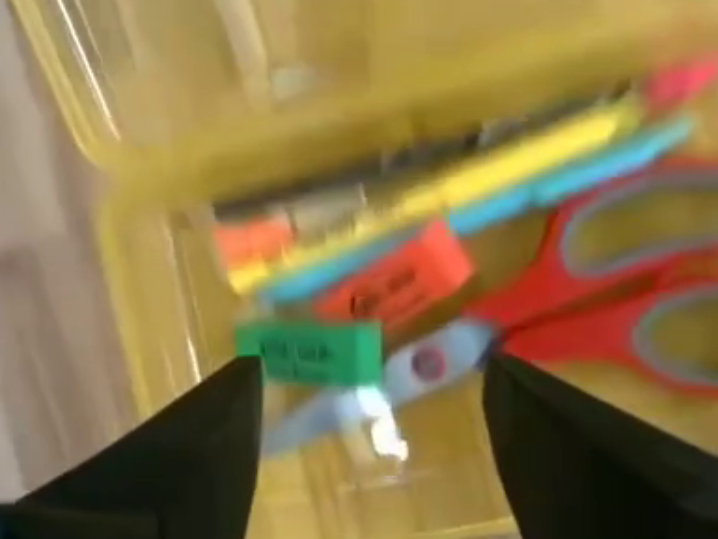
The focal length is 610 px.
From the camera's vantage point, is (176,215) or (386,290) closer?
(386,290)

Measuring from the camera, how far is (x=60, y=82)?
221 mm

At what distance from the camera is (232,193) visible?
0.695ft

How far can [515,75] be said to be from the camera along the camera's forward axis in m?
0.205

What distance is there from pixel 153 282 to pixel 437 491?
0.399 ft

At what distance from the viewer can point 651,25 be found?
200mm

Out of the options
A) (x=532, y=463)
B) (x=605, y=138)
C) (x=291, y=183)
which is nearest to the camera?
(x=532, y=463)

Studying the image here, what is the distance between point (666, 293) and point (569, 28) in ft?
0.301

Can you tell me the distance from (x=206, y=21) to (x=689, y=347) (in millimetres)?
197

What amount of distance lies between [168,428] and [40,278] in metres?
0.174

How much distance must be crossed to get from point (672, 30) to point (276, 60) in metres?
0.131

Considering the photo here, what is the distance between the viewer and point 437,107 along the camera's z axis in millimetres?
207

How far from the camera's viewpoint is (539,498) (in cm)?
8.6

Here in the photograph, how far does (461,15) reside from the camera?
0.208 m

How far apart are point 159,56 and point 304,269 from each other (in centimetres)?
9.8

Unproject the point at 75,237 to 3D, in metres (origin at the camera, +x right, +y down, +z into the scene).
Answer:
(-0.105, -0.012, 0.217)

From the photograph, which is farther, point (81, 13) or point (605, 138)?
point (81, 13)

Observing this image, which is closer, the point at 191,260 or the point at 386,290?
the point at 386,290

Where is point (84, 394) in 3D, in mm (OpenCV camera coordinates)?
(-100, 46, 214)

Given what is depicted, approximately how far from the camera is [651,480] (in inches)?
2.53

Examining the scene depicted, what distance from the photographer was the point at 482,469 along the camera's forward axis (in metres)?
0.199

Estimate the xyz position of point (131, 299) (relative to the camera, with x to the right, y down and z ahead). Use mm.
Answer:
(-82, 11, 213)

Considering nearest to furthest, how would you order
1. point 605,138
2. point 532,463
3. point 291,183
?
point 532,463 < point 605,138 < point 291,183
